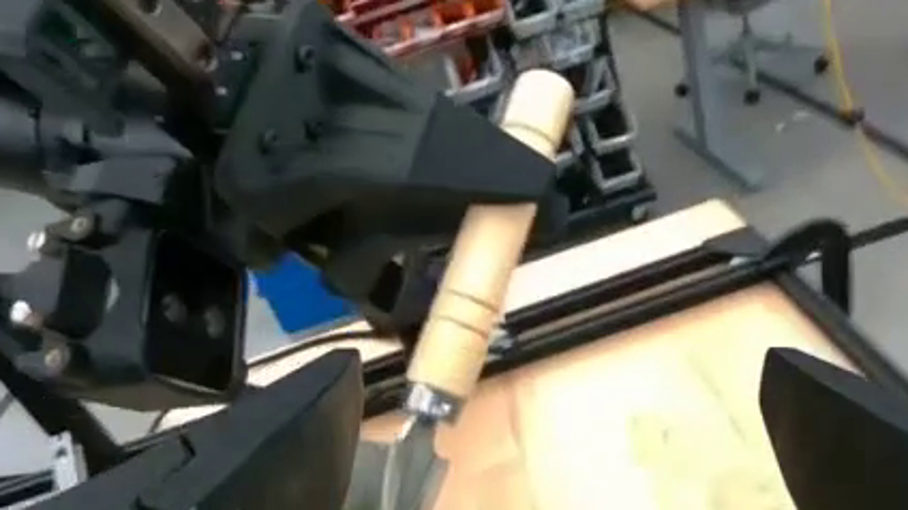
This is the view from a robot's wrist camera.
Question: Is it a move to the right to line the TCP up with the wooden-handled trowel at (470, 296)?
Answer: no

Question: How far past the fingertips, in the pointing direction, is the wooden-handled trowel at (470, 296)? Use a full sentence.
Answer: Depth-wise, along the approach, the wooden-handled trowel at (470, 296) lies in front of the fingers by 2.4 inches.

